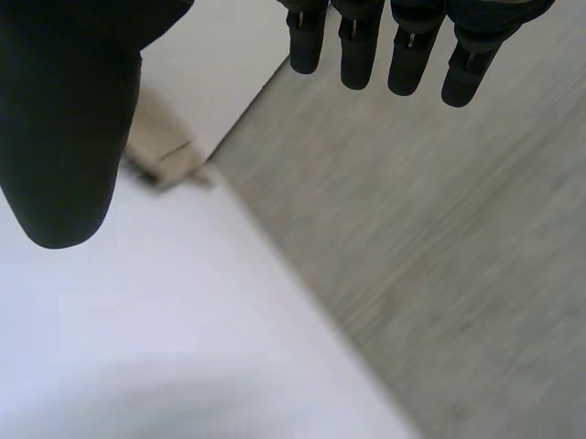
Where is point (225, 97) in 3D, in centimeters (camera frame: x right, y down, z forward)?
(-15.9, -29.5, 89.2)

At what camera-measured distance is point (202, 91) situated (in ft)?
2.810

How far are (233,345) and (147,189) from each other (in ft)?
0.936

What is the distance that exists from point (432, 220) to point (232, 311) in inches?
14.78

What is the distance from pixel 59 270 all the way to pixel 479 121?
64.2 cm

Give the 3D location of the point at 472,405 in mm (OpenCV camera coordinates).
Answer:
(265, 275, 519)

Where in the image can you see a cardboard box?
(161, 145)

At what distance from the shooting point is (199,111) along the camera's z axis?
87.9cm

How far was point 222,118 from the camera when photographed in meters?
0.920

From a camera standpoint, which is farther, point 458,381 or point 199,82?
point 199,82

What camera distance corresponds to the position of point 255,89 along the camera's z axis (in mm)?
914

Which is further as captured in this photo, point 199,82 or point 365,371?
point 199,82

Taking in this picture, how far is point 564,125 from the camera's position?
54.2 centimetres

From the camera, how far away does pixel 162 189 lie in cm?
58.7

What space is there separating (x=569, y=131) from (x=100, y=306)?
2.164 ft

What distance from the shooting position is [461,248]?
0.580m

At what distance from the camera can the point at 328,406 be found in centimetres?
42.4

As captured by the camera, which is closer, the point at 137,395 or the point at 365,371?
the point at 137,395
